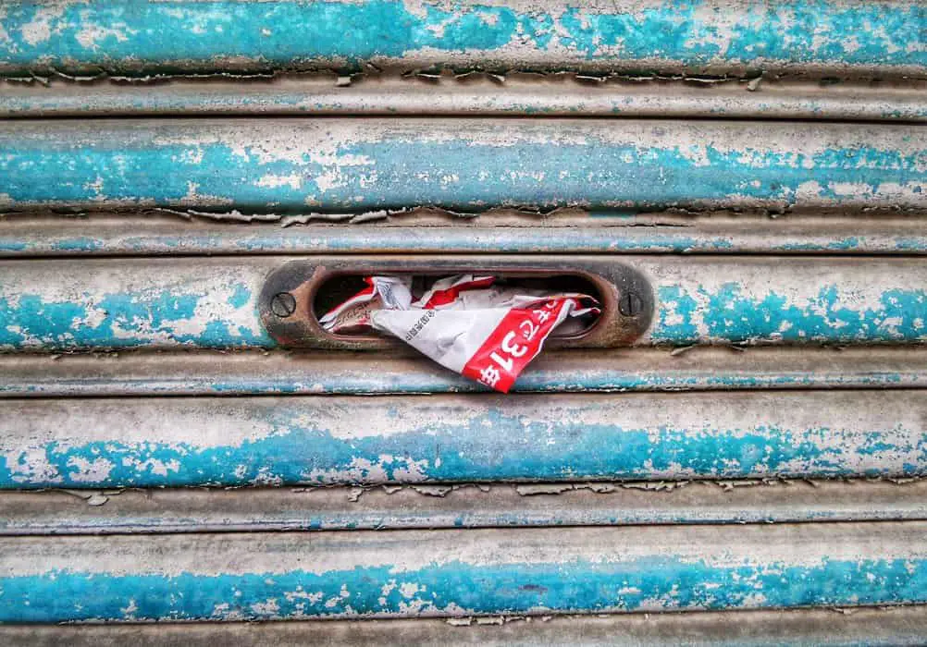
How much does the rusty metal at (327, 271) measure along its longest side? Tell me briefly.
Estimated 8.7 inches.

